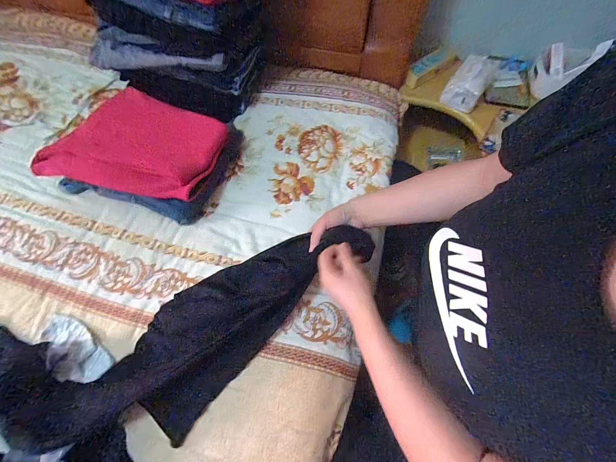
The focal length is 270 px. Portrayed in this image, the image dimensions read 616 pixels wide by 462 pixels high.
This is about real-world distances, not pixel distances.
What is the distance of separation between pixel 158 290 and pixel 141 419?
0.693 feet

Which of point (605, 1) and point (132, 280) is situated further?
point (605, 1)

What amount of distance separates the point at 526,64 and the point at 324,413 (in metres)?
1.082

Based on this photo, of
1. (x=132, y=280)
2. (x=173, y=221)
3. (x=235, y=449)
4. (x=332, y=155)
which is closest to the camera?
(x=235, y=449)

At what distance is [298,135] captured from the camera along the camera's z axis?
674 mm

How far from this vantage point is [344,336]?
504 millimetres

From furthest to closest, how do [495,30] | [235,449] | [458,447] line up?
1. [495,30]
2. [235,449]
3. [458,447]

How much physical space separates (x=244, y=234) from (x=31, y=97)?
0.759m

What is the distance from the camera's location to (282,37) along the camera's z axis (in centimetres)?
68.0

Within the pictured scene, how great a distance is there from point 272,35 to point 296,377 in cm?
77.2

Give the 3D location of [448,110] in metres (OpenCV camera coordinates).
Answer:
(0.416, -0.357, 0.800)

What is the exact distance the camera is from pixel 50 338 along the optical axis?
1.633 ft

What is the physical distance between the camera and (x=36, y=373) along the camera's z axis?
47.7 centimetres

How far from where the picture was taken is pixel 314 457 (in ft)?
1.396

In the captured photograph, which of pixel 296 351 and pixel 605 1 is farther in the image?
pixel 605 1

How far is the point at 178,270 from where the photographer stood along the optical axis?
0.546m

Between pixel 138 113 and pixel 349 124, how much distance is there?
0.499 metres

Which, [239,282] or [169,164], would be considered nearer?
[239,282]

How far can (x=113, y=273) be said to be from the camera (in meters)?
0.543

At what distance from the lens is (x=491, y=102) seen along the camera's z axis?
77.0cm

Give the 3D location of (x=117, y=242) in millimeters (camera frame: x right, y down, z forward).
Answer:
(-405, 23, 572)

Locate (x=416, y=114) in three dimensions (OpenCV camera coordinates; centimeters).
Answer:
(33.1, -35.6, 82.0)

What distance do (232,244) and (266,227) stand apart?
0.081 metres
